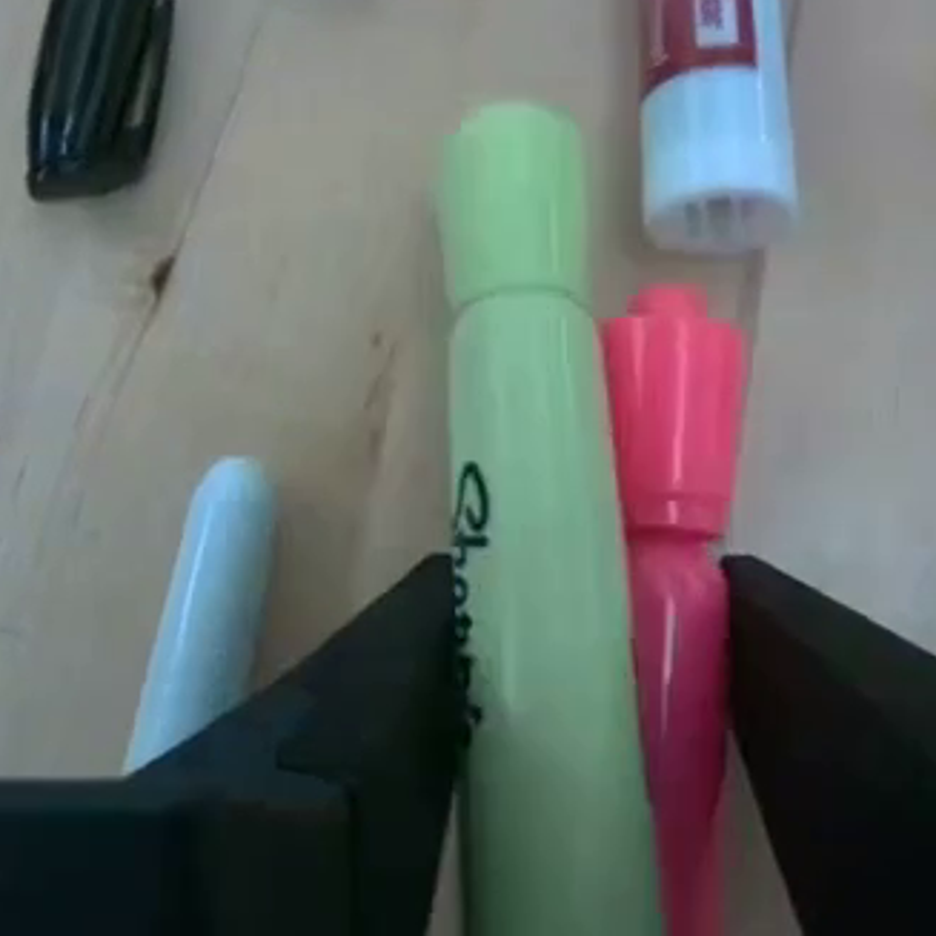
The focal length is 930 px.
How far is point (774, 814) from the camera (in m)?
0.088
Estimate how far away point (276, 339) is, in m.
0.117
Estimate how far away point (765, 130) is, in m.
0.106
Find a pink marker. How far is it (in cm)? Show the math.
Location: (671, 482)
Edges: (667, 288), (721, 835)
Apparent span = sqrt((721 - 667)^2 + (835 - 288)^2) = 550 px
Actual span ≈ 5.8 cm
Distance = focal length * actual span / apparent span = 930 * 5.8 / 550 = 9.8 cm
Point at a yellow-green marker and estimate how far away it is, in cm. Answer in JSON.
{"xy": [516, 450], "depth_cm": 9.0}
